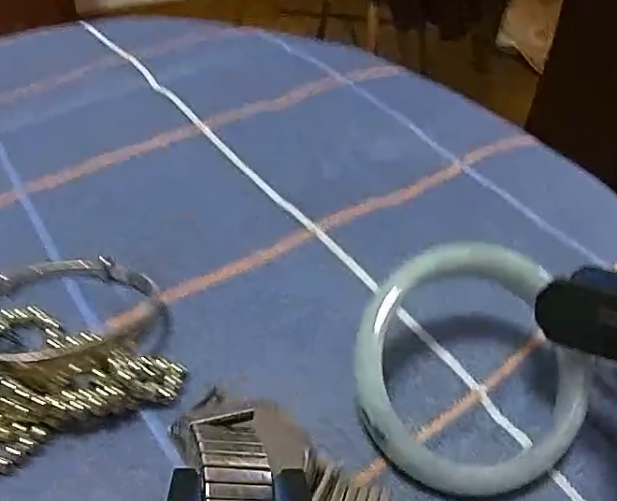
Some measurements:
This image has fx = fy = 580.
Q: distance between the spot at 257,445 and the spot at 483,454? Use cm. 7.9 centimetres
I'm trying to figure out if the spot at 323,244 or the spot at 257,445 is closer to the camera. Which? the spot at 257,445
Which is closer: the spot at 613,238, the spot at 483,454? the spot at 483,454
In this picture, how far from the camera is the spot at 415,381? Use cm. 17.9 centimetres
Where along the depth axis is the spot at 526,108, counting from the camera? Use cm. 184.0 centimetres
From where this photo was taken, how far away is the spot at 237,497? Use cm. 10.6 centimetres
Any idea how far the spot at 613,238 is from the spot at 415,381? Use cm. 13.4 centimetres
